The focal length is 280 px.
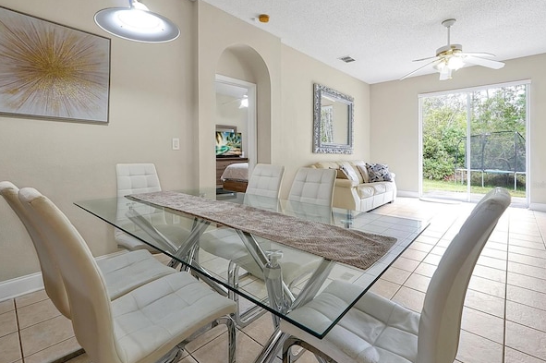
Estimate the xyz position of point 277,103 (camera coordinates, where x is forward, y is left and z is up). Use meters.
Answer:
(4.16, -0.07, 1.14)

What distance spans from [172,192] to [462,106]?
602 cm

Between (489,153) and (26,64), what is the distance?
6.99 metres

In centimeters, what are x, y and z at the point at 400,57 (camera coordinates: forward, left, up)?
(499, -224, 217)

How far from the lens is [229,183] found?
605cm

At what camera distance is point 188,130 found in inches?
126

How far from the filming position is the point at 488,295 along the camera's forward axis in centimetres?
216

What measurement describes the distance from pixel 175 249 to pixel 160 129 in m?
1.91

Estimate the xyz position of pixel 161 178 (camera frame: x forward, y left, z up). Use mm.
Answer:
(2977, 1191, 28)

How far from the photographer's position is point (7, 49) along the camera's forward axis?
6.60 ft

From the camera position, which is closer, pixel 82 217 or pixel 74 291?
pixel 74 291

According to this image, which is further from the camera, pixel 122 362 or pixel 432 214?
pixel 432 214

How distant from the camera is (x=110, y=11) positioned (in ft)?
5.07

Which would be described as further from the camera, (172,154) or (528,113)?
(528,113)

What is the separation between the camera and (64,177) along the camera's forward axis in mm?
2325

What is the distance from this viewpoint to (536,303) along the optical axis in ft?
6.60

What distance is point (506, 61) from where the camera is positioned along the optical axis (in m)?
5.20

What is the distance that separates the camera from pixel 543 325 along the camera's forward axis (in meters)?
1.76

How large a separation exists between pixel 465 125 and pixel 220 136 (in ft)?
18.3

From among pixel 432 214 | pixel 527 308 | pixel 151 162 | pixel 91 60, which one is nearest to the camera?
pixel 527 308

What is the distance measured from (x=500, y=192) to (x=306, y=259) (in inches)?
26.0

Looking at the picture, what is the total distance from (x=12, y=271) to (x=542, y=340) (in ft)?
11.7

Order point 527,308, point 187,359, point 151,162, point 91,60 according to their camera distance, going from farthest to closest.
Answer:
point 151,162 > point 91,60 > point 527,308 > point 187,359
